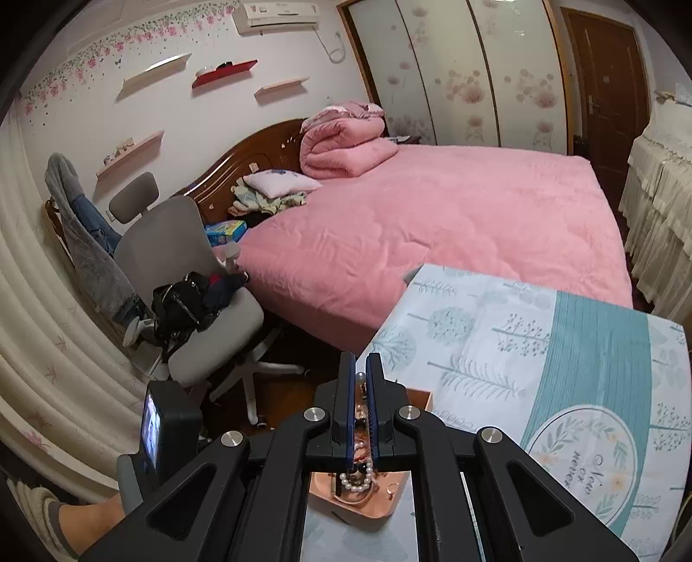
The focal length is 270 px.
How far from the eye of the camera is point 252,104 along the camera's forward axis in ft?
4.868

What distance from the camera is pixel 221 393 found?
1.222 m

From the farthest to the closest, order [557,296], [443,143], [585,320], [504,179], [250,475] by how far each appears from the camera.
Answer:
[443,143] > [504,179] > [557,296] > [585,320] > [250,475]

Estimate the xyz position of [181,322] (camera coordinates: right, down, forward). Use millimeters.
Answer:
(-729, 103, 920)

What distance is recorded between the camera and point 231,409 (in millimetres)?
1183

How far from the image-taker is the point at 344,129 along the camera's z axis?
154.8cm

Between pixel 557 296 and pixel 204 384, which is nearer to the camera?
pixel 557 296

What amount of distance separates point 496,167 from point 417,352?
137.3cm

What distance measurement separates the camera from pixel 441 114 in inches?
83.98

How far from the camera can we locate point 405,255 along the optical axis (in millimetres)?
857

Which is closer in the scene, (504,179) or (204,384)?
(504,179)

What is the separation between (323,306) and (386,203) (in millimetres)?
618

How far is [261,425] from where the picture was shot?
1082mm

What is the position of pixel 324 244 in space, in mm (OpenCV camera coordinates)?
(-136, -212, 1043)

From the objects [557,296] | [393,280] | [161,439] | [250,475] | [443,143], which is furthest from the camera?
[443,143]

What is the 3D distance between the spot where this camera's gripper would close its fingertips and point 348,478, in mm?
241

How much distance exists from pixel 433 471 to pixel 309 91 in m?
2.599

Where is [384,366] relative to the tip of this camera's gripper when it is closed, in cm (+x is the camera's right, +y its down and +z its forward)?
(4.3, 7.6, 29.5)

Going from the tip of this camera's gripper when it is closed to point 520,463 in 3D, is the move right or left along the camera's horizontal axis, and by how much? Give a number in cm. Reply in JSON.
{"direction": "right", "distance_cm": 4.4}

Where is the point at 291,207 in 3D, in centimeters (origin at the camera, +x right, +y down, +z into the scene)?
(-40.0, -54.3, 149.0)

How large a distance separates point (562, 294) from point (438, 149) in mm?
1758

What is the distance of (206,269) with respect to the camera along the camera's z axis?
1052 mm

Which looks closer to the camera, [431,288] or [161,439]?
[161,439]

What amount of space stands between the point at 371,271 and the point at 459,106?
7.560 ft

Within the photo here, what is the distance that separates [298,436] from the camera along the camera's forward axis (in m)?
0.068

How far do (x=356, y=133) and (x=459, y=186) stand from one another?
907mm

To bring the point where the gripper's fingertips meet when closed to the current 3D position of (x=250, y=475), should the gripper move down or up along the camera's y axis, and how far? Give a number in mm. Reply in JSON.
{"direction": "down", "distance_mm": 17}
